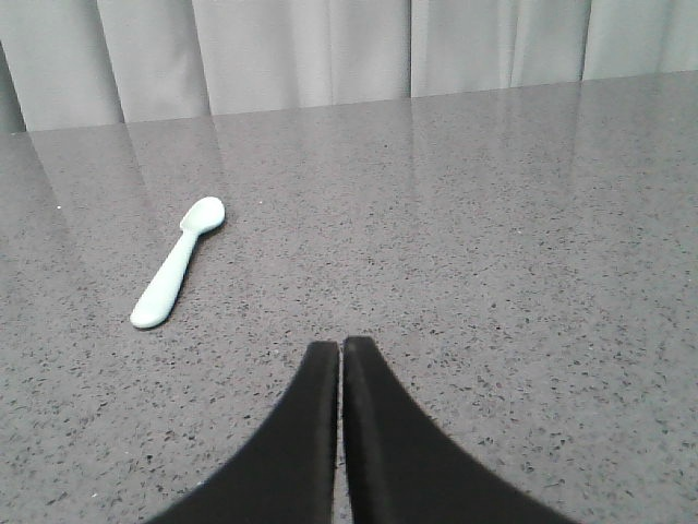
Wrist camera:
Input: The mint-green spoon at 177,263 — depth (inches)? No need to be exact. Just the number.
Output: 14
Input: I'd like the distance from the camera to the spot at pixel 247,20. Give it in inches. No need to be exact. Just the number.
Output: 27
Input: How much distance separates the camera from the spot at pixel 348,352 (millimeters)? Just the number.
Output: 109
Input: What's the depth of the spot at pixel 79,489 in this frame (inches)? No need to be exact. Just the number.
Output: 9
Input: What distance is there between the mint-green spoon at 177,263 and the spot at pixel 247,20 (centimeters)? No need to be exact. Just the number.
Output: 45
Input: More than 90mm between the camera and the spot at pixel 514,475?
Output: yes
